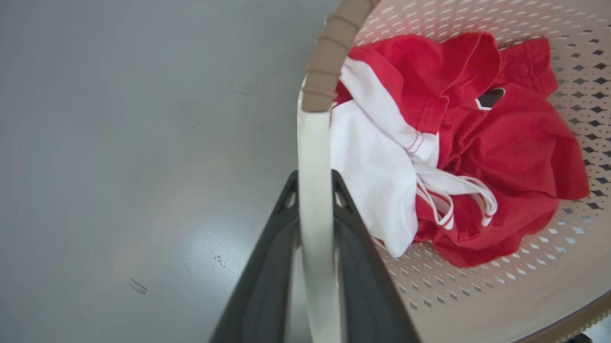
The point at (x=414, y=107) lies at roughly 17.4 centimeters from the camera.
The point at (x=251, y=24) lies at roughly 20.8 centimeters from the camera.
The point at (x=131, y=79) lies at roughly 19.8 centimeters from the camera.
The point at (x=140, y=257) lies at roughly 22.9 centimeters from the camera.
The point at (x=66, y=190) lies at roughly 20.5 centimeters from the camera.
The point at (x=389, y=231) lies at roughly 17.5 centimeters from the camera.
